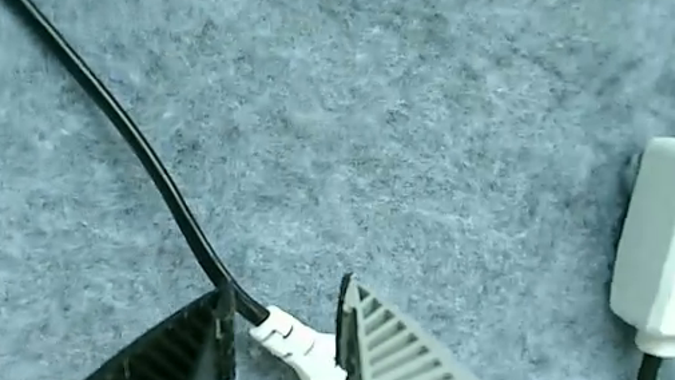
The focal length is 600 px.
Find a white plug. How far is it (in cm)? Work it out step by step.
Pixel: (655, 274)
Edges: (654, 139), (654, 355)
Apparent size = 355 - 139 = 216 px
Physical size ≈ 5.6 cm
Depth = focal length * physical size / apparent size = 600 * 5.6 / 216 = 15.6 cm
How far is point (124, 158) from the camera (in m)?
0.149
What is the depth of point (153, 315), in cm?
15.5
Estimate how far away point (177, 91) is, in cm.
14.7
